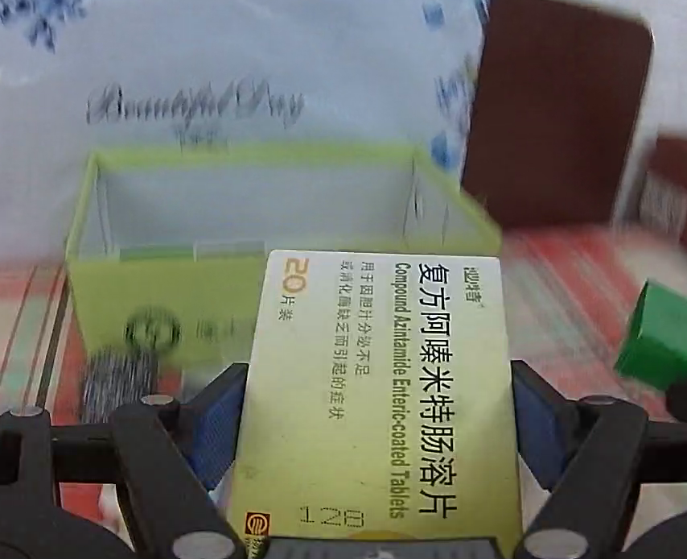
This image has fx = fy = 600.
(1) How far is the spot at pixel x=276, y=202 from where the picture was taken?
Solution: 49.8 centimetres
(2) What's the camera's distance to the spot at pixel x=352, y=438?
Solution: 12.5 centimetres
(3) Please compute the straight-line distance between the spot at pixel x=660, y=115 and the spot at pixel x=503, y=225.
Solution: 24.5 centimetres
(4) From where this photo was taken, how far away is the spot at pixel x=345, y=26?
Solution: 44.1 centimetres
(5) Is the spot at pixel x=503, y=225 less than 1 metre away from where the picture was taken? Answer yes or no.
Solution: Yes
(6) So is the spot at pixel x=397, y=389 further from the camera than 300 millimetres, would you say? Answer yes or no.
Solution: No
